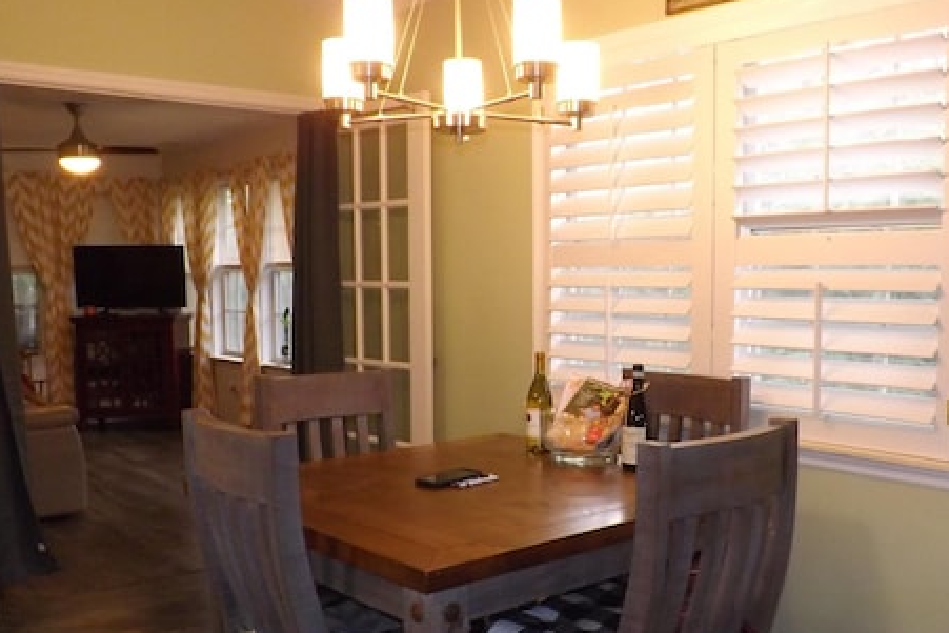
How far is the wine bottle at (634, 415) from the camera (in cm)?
255.3
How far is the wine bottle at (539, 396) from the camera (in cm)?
267.6
